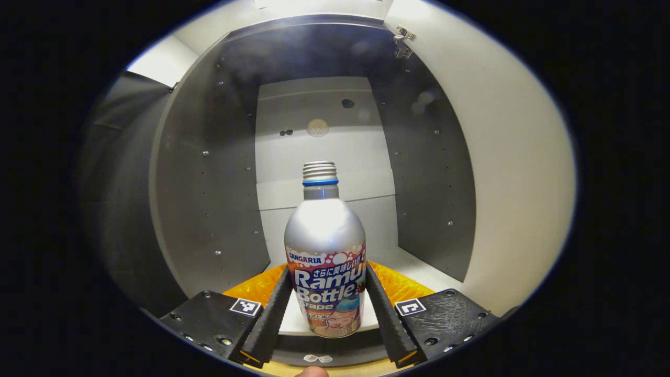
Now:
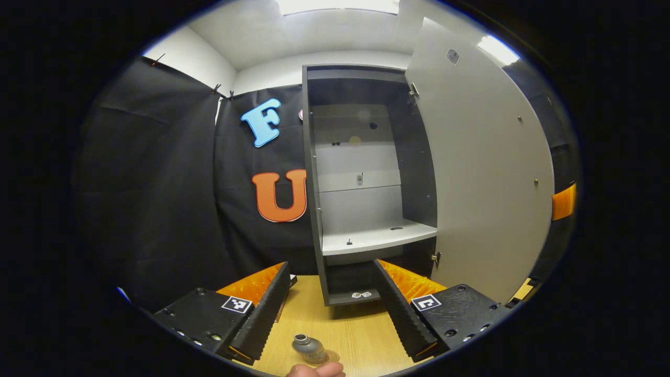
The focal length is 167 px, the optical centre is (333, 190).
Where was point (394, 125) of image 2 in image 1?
[381, 102]
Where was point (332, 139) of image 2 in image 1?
[280, 126]
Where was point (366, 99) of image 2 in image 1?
[334, 66]
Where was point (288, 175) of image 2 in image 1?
hidden
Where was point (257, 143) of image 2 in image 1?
hidden
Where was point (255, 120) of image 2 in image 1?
hidden
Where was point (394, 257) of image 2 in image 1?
hidden
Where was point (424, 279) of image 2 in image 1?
on the gripper
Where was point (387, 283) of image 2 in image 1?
on the gripper
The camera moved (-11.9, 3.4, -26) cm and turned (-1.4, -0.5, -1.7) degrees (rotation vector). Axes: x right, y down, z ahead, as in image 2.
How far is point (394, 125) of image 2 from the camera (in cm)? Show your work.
Same point in image 1: (381, 102)
Lens distortion: too large to triangulate
Depth by eye ≈ 61.7 cm
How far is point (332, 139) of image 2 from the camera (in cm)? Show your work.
Same point in image 1: (280, 126)
Lens distortion: too large to triangulate
Depth by eye ≈ 63.5 cm
